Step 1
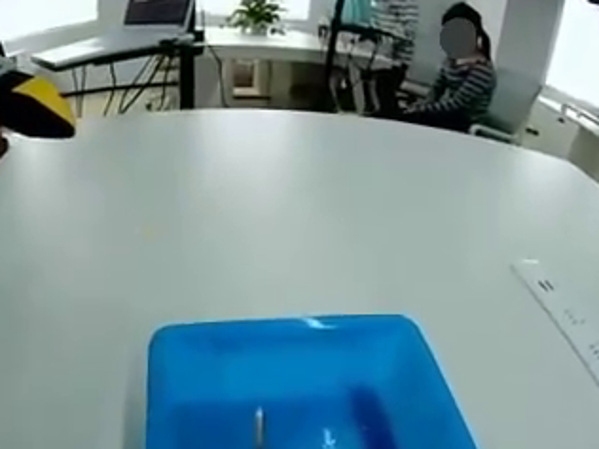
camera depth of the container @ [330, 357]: 7in.
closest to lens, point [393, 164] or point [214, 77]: Point [393, 164].
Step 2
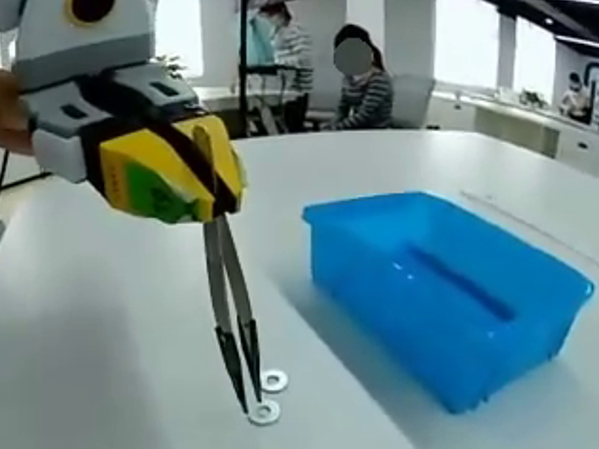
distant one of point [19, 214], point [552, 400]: Point [19, 214].
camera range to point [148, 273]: 12in.
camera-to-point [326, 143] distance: 31in.
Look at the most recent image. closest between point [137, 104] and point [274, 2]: Point [137, 104].
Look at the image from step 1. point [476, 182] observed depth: 21in.
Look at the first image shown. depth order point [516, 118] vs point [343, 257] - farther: Point [516, 118].
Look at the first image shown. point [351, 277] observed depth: 12in.
